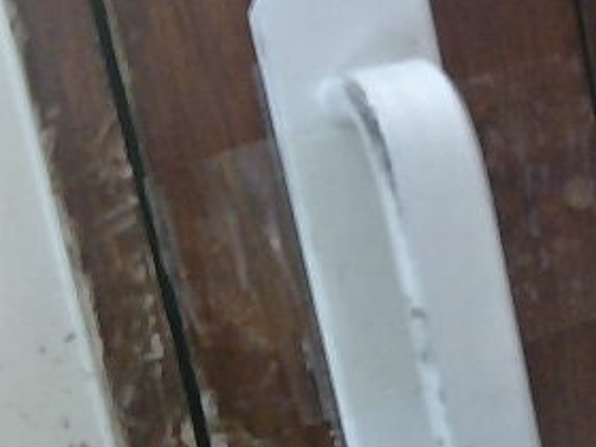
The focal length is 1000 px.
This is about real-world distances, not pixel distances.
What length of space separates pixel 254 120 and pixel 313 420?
0.051 metres

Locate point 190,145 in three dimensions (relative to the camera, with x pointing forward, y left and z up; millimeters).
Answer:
(163, 17, 12)

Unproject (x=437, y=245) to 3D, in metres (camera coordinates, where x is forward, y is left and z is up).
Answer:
(0.133, -0.019, -0.003)

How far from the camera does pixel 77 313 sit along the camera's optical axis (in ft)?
0.544

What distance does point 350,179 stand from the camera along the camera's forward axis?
0.522 ft

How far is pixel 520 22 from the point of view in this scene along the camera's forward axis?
0.563 ft

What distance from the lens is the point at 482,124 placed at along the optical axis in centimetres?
17.2

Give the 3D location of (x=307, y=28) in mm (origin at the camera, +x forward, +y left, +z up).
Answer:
(161, -2, 31)

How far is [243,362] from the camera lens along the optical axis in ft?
0.544

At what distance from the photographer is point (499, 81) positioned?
17.2 centimetres

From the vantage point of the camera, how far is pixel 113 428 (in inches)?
6.51

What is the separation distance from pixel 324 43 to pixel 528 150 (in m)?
0.041

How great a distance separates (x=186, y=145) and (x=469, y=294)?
0.180 feet

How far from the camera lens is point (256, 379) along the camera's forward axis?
166mm

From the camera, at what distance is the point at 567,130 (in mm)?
174

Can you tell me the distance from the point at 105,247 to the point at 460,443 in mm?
64

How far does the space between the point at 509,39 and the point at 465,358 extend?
64 millimetres

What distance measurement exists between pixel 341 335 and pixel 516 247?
0.036 meters
